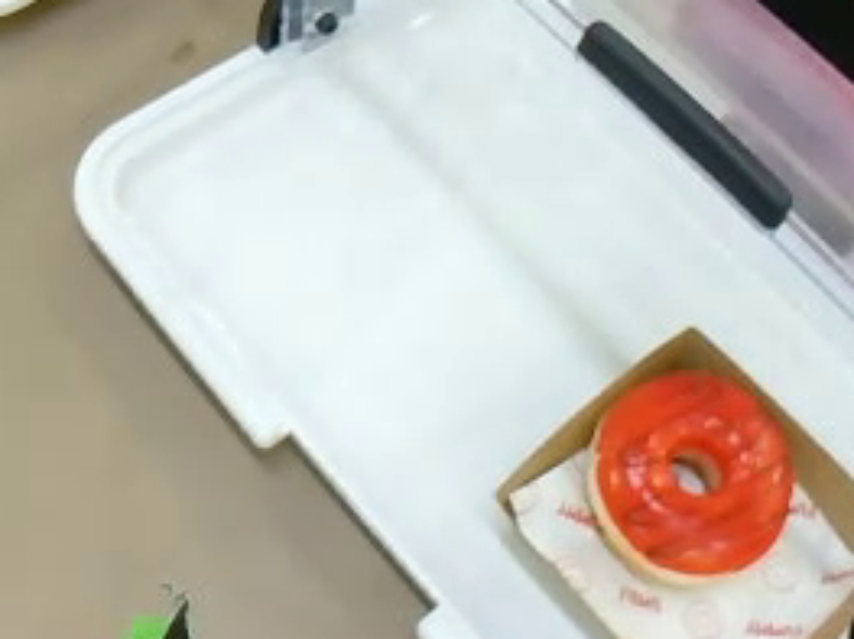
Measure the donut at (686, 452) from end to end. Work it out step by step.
Physical size ≈ 9.2 cm
Edge pixels: (674, 373), (705, 578)
Apparent size = √((705 - 674)² + (578 - 373)²) = 207 px
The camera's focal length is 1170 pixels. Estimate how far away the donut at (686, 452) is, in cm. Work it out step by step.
Depth = focal length · physical size / apparent size = 1170 · 9.2 / 207 = 52.0 cm
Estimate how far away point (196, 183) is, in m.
0.56
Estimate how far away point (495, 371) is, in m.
0.54
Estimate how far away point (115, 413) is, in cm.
50.5
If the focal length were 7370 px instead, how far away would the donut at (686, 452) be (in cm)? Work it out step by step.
Depth = focal length · physical size / apparent size = 7370 · 9.2 / 207 = 327.6 cm
